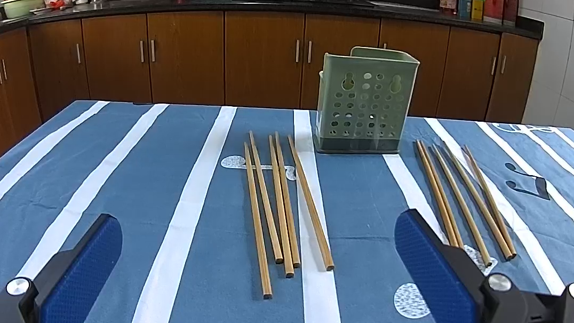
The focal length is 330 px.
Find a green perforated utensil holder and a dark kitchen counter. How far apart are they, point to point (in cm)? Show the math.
Green perforated utensil holder: at (364, 102), depth ≈ 43.7 cm
Dark kitchen counter: at (206, 4), depth ≈ 147.8 cm
Offset in the image plane ≈ 65.5 cm
Depth offset = 147.8 - 43.7 = 104.1 cm
Total distance = √(offset in the image plane² + depth offset²) = √(65.5² + 104.1²) = 123.0 cm
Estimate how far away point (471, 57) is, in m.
1.555
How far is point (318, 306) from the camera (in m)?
0.232
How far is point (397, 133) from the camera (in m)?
0.461
